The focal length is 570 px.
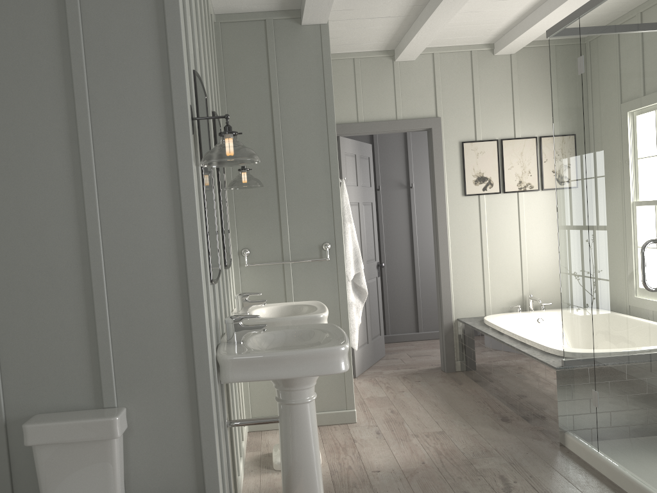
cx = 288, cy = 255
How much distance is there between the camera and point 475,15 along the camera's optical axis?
4083 millimetres

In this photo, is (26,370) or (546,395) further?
(546,395)

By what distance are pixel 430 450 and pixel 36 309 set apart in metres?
2.38

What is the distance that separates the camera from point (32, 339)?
6.65 feet

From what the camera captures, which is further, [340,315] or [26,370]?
[340,315]

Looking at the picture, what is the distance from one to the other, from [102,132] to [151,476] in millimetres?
1250

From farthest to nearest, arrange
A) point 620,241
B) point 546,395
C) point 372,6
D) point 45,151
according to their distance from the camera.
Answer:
point 372,6, point 546,395, point 620,241, point 45,151

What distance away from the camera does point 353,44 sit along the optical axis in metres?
4.54

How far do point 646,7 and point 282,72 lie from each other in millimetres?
2073

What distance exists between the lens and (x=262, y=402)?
3.86 m

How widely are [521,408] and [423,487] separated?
1211 millimetres

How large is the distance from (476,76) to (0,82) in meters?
3.95

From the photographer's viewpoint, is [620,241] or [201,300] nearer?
[201,300]

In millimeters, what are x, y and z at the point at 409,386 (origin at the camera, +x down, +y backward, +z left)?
(1066, -4626, -985)

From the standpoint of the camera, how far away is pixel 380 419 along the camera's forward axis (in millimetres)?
3915

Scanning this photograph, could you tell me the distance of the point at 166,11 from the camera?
197 cm

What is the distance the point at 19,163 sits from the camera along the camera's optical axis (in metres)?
1.99

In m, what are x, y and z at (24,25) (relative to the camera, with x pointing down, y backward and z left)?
(-0.80, -1.97, 0.92)

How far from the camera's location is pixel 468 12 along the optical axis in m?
4.00

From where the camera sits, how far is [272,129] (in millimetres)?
3765

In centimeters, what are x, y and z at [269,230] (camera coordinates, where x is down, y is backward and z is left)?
(-16, -380, 13)

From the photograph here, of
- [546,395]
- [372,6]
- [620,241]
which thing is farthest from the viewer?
[372,6]

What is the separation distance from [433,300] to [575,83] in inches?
142
